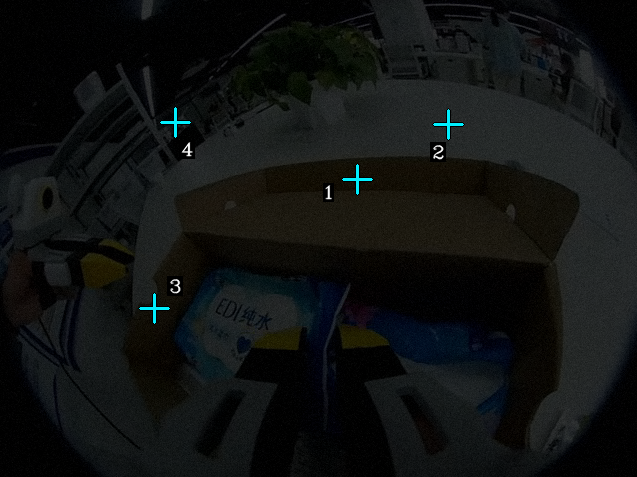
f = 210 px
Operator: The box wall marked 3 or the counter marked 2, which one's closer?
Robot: box wall
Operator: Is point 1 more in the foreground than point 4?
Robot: Yes
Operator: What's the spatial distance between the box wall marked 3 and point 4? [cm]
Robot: 636.3
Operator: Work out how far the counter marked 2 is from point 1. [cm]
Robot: 27.5
